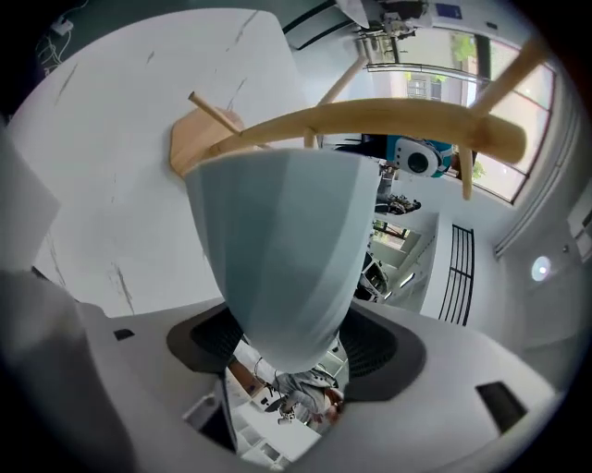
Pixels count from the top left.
The photo places the pale blue cup near (x=282, y=240) at a depth of 41 millimeters.
The point at (x=171, y=175) has a depth from the camera of 182 millimeters.
Going straight from the wooden branch near (x=388, y=123) to the pale blue cup near (x=282, y=240) covers 89 millimeters.
In this image, the depth of the wooden branch near (x=388, y=123) is roughly 59 millimeters.
The camera is separated from the point at (x=200, y=115) by 168 millimeters.
